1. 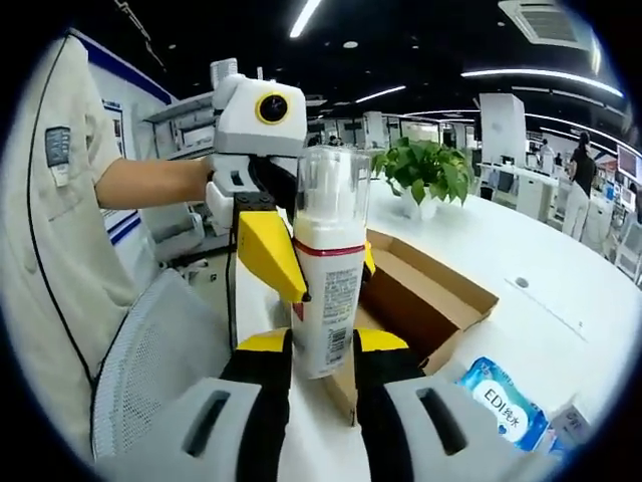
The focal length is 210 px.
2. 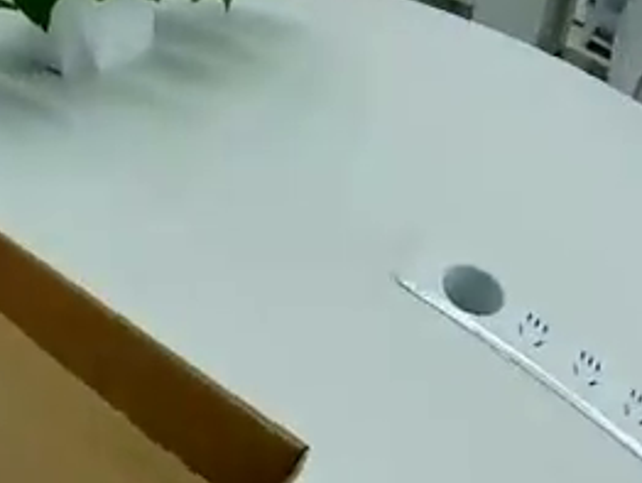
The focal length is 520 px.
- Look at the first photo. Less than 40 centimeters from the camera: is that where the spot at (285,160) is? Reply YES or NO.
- YES.
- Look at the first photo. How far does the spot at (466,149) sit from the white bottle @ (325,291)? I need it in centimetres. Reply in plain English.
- Roughly 640.4 centimeters in a straight line.
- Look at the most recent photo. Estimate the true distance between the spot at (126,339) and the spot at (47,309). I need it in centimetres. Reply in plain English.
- That's roughly 5.0 centimeters.
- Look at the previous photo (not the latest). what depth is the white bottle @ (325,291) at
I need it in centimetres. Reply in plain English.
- 8.2 centimeters or so.
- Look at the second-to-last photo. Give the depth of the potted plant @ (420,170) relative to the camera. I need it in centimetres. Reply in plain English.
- Somewhere near 58.9 centimeters.
